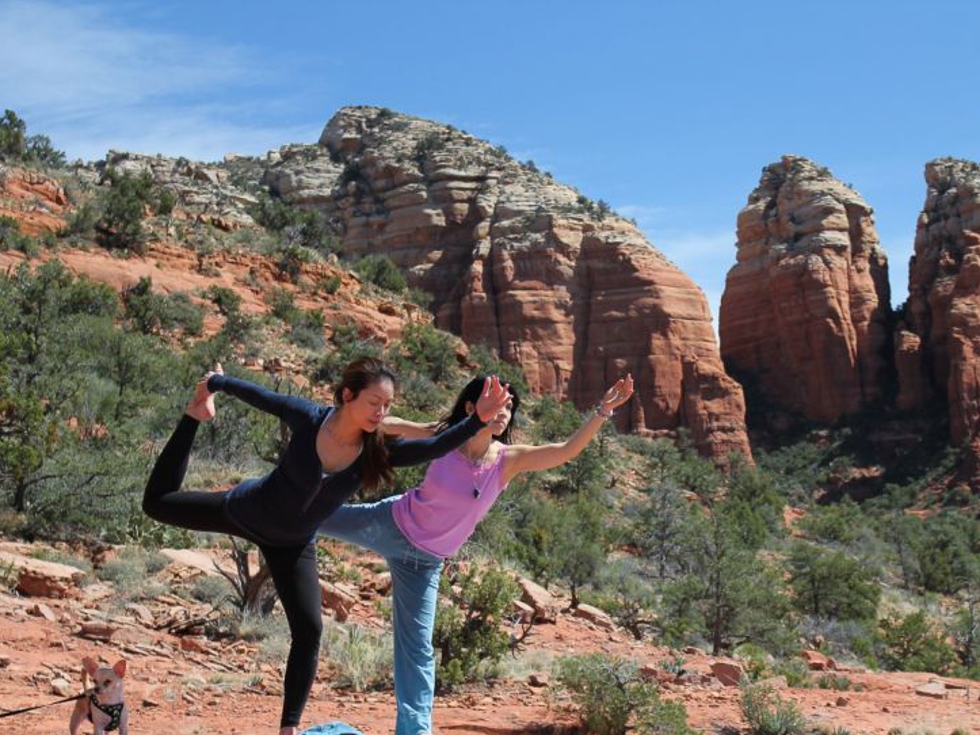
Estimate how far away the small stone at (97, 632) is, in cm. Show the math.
Endpoints: (78, 625), (116, 631)
True size ≈ 27.7 cm
Size in the image = √((116 − 78)² + (631 − 625)²) = 38 px
Focal length ≈ 1160 px
Depth = focal length × true size / size in the image = 1160 × 27.7 / 38 = 845.6 cm
